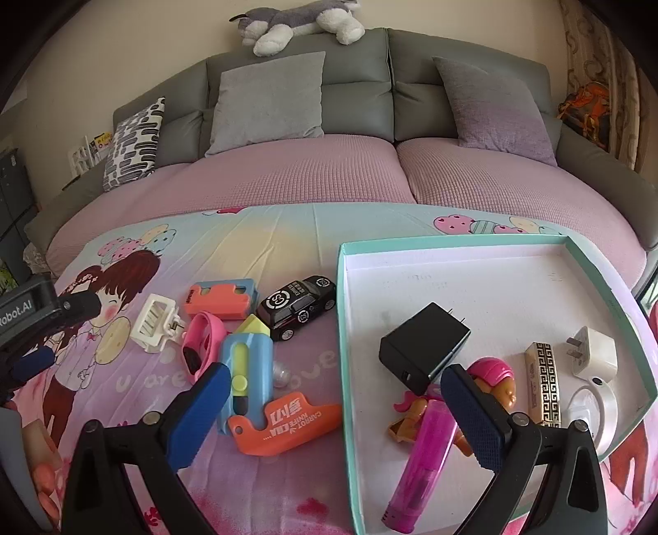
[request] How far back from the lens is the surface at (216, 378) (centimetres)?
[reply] The depth is 9.4 centimetres.
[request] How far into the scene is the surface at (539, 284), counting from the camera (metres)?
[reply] Roughly 0.200 metres.
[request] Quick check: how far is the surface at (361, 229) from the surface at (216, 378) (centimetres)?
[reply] That's roughly 23.8 centimetres.
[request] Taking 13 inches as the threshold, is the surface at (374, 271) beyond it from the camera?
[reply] no
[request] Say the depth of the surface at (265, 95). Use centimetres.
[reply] 61.4 centimetres, roughly.
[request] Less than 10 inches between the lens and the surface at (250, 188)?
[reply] no
